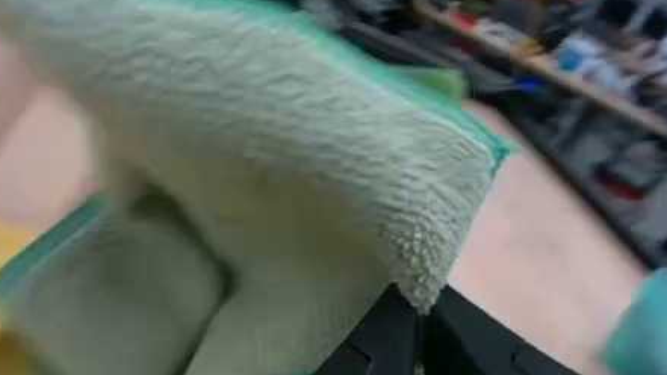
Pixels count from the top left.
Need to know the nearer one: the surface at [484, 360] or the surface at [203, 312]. The surface at [484, 360] and the surface at [203, 312] differ in depth, and the closer of them is the surface at [484, 360].
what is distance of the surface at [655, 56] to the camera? As far as I can tell, the surface at [655, 56] is 126.4 in from the camera.
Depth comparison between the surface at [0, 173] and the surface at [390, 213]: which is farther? Of the surface at [0, 173] and the surface at [390, 213], the more distant from the viewpoint is the surface at [0, 173].
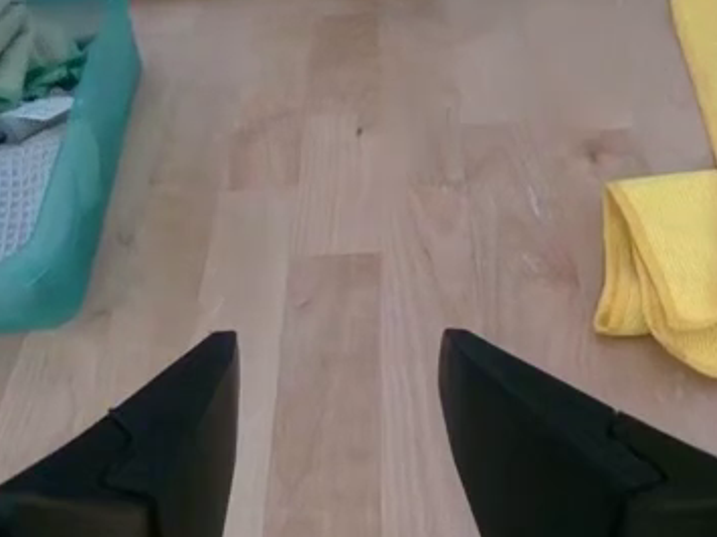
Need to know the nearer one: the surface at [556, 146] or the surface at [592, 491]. The surface at [556, 146] and the surface at [592, 491] differ in depth, and the closer of them is the surface at [592, 491].
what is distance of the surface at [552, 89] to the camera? As far as I can tell, the surface at [552, 89] is 15.7 in from the camera.
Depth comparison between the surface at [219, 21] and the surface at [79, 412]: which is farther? Of the surface at [219, 21] and the surface at [79, 412], the more distant from the viewpoint is the surface at [219, 21].
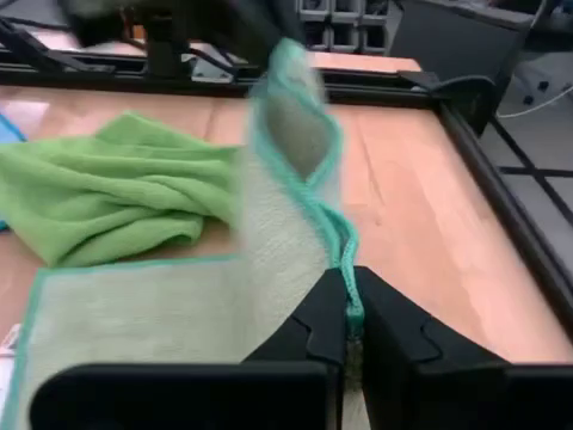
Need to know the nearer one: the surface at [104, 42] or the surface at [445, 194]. The surface at [104, 42] and the surface at [445, 194] differ in depth, and the closer of them is the surface at [104, 42].
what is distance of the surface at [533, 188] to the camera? As far as I can tell, the surface at [533, 188] is 73.3 in from the camera.
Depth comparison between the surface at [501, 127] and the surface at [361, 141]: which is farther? Of the surface at [501, 127] and the surface at [361, 141], the more distant from the viewpoint is the surface at [501, 127].
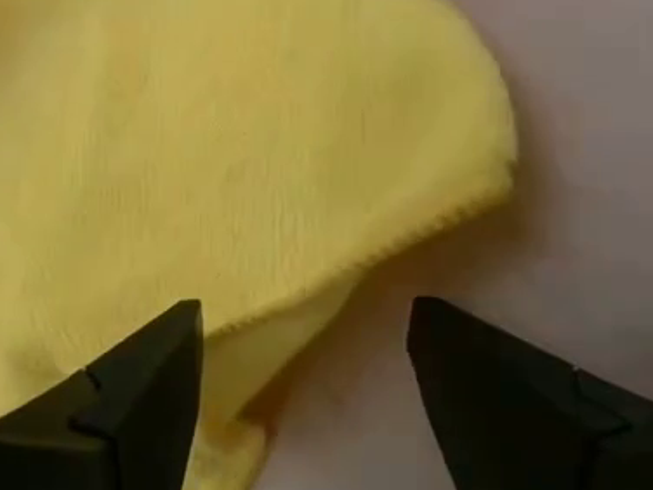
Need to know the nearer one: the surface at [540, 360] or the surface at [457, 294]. The surface at [540, 360] and the surface at [457, 294] differ in depth, and the closer of them is the surface at [540, 360].
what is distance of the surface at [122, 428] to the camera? As far as I can tell, the surface at [122, 428] is 2.4 in from the camera.
